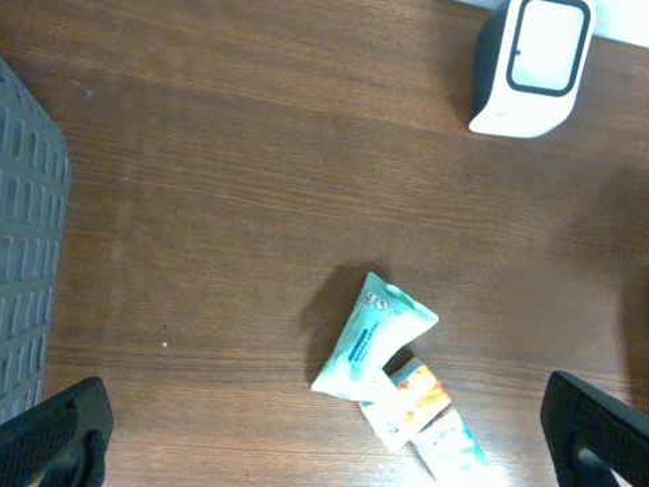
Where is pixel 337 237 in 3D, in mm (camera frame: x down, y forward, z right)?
(-6, 443, 13)

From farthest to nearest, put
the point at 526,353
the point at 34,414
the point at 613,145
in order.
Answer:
1. the point at 613,145
2. the point at 526,353
3. the point at 34,414

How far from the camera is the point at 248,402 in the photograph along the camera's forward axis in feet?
1.377

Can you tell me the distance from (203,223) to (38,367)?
0.182 meters

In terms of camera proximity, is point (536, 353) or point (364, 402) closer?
point (364, 402)

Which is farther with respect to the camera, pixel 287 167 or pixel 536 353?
pixel 536 353

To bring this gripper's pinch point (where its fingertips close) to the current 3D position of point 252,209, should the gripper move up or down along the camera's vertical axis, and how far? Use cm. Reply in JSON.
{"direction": "up", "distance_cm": 6.8}

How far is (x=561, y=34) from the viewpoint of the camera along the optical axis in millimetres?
403

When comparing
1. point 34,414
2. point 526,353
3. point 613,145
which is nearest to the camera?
point 34,414

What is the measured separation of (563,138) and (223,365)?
1.450 feet

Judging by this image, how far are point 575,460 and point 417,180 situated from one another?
1.302 feet

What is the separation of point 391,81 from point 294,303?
0.826 feet

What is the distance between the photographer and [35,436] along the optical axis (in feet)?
0.241

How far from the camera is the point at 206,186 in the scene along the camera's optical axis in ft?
1.391

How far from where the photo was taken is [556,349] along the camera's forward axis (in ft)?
1.566

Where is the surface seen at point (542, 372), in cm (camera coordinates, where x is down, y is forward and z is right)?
(14.1, 47.3, 23.9)

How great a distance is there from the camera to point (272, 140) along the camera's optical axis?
1.433 ft

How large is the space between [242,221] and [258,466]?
0.772ft

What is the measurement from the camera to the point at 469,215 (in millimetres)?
468

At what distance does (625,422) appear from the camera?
71mm

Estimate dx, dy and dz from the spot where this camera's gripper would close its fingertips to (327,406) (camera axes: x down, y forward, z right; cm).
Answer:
(12.7, 33.7, 0.3)

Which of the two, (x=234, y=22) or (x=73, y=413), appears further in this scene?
(x=234, y=22)

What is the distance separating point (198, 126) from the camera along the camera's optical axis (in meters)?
0.426

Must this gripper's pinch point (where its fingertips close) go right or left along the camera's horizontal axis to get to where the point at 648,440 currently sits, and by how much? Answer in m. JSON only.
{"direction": "right", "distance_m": 0.049}

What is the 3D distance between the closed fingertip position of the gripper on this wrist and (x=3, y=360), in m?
0.278

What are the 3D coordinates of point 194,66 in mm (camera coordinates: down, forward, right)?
(-172, 428, -127)

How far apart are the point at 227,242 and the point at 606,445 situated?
381mm
